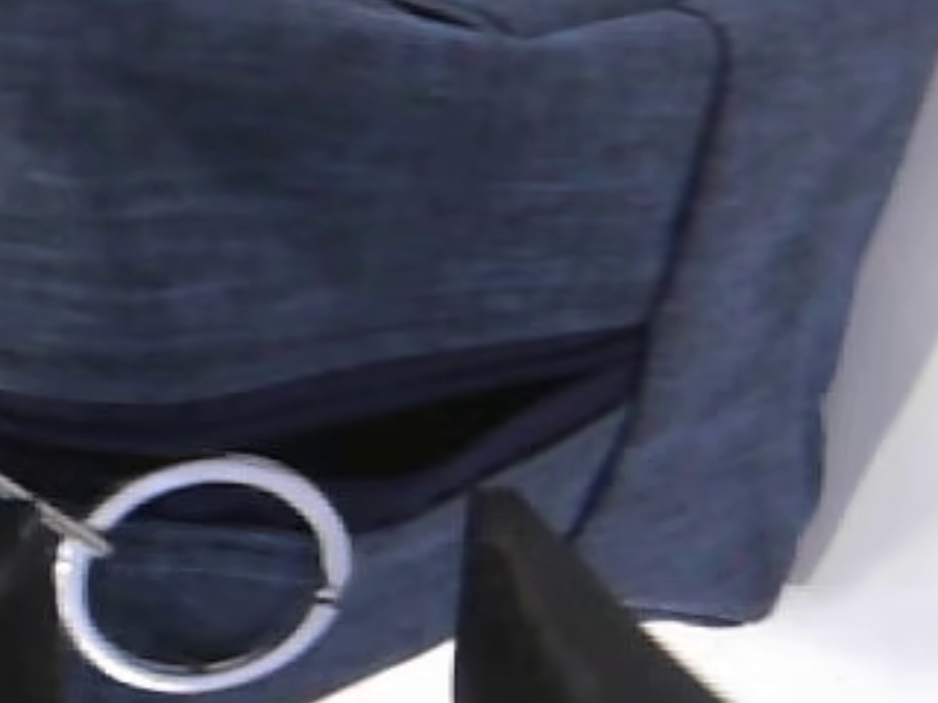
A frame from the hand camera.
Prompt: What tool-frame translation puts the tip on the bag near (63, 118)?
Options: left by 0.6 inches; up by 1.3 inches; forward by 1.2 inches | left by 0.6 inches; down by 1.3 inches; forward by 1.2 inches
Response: left by 0.6 inches; up by 1.3 inches; forward by 1.2 inches

